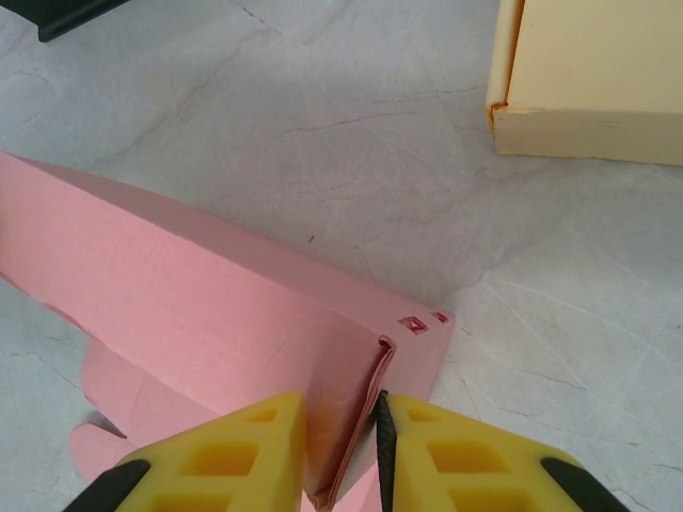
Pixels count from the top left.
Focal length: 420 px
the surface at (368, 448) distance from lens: 10 cm.
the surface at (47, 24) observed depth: 28 cm.
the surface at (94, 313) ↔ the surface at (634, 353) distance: 18 cm.
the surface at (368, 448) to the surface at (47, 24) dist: 34 cm.
